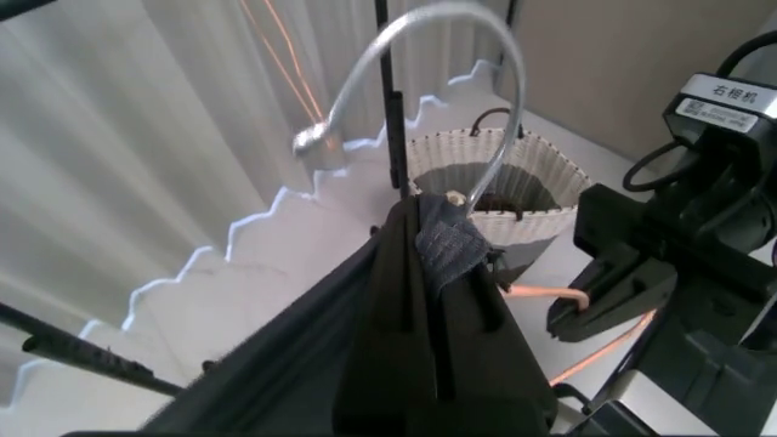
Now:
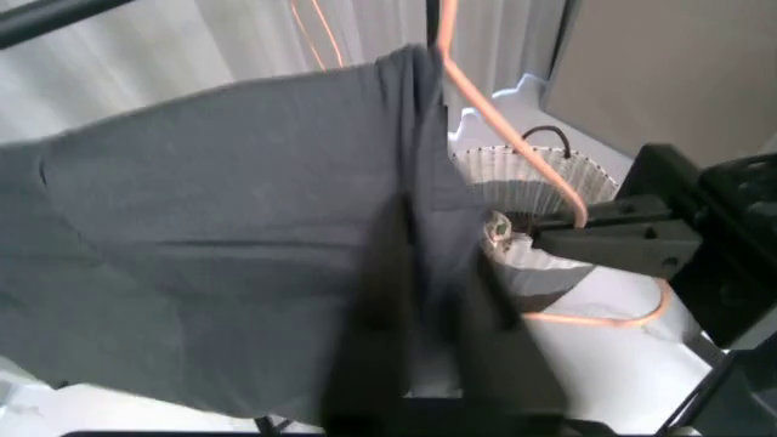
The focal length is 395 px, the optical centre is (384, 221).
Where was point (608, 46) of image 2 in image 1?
[554, 30]
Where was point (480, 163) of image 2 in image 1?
[439, 147]
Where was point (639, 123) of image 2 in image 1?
[586, 102]
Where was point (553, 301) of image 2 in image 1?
[519, 274]
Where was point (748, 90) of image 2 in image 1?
[679, 67]
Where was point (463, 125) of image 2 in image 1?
[421, 113]
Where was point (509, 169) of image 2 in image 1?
[467, 152]
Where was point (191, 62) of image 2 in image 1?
[139, 61]
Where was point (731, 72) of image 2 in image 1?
[663, 50]
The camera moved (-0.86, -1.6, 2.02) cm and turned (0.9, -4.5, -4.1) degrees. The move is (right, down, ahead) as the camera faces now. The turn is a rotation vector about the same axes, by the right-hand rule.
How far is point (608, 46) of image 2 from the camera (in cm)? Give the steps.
Match in image 1: (554, 30)
Lens distortion: small
Corrected for the turn = (554, 30) rotated by (-0.9, 4.5, 4.1) degrees = (604, 44)
Disparity in x = 604 − 608 = -4 px, too small to triangulate
Depth by eye ≈ 144.5 cm
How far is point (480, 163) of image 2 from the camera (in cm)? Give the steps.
Match in image 1: (439, 147)
Lens distortion: small
Corrected for the turn = (439, 147) rotated by (-0.9, 4.5, 4.1) degrees = (476, 158)
Disparity in y = 158 − 163 = -5 px, too small to triangulate
Depth by eye ≈ 113.1 cm
